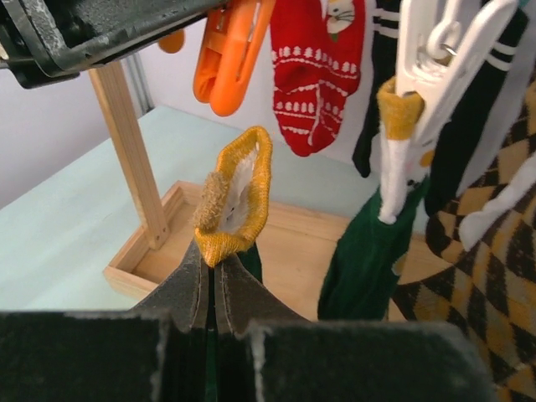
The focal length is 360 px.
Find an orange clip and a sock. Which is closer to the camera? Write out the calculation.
Orange clip: at (234, 37), depth: about 11.8 cm
Sock: at (529, 131), depth: about 30.8 cm
Compare the depths: 11.8 < 30.8
Closer to the camera: orange clip
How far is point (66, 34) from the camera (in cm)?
9.8
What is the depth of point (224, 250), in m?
0.110
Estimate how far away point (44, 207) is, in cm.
80.1
